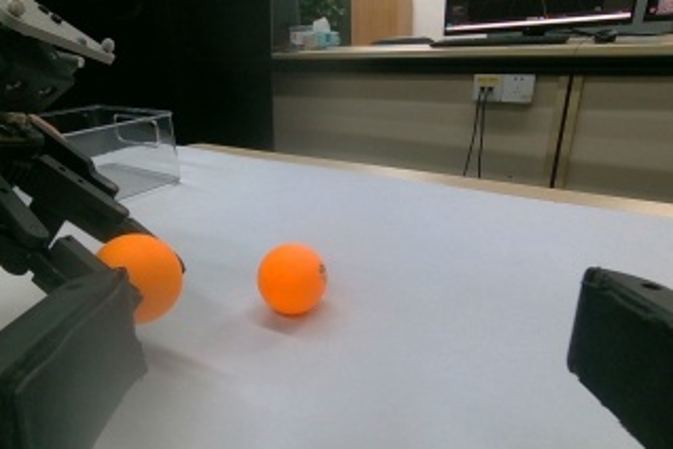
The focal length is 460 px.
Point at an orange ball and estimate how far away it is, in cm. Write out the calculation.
Position in the image: (138, 253)
Edge pixels: (125, 236), (169, 309)
Span in pixels = sqrt((169 - 125)^2 + (309 - 236)^2) = 85 px
True span ≈ 3.7 cm
Distance = focal length * true span / span in pixels = 460 * 3.7 / 85 = 20.0 cm
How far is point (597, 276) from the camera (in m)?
0.077
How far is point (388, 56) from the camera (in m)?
1.502
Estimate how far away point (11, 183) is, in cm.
21.6
